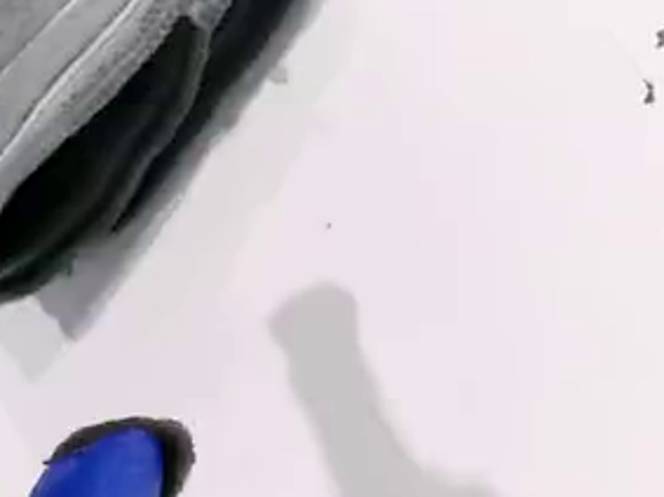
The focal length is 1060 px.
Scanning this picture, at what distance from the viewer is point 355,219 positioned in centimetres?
21.7

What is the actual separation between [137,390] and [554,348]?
9.5 centimetres

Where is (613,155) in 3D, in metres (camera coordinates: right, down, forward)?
(0.049, -0.016, 0.194)

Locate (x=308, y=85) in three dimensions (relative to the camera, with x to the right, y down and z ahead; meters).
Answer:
(-0.005, -0.034, 0.223)

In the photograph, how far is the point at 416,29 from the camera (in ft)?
0.695

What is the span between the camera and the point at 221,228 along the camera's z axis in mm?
230

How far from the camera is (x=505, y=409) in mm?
202

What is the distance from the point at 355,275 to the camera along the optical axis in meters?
0.217

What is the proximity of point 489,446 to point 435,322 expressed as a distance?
0.085 feet

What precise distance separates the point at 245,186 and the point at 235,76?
0.078ft

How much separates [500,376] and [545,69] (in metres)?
0.057

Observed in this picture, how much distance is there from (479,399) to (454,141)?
1.95 inches

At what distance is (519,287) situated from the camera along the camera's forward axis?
0.202m

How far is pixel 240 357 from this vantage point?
0.228 metres

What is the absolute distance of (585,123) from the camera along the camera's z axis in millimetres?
197

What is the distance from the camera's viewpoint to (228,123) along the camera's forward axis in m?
0.230

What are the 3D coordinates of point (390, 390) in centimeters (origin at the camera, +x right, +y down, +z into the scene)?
(1.2, 2.9, 21.3)

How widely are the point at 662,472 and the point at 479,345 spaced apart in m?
0.039
